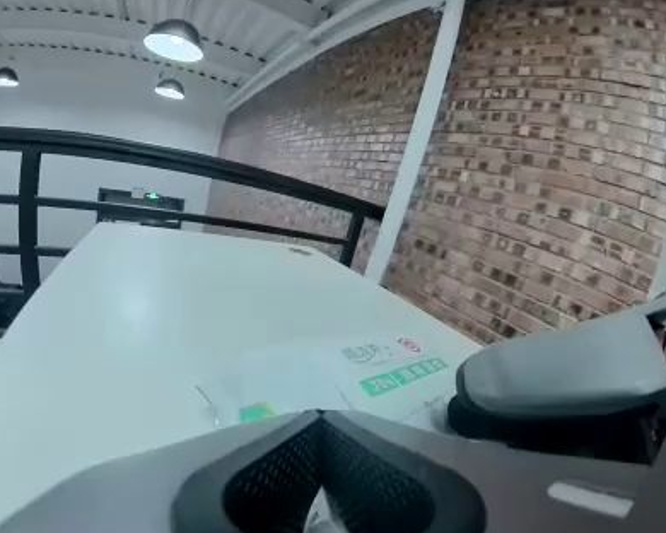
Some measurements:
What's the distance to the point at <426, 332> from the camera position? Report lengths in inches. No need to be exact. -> 15
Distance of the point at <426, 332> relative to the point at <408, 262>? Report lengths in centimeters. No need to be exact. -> 96
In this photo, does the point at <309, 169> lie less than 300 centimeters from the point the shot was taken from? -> Yep
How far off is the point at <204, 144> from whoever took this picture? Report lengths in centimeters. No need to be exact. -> 505
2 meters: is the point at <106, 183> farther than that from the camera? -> Yep
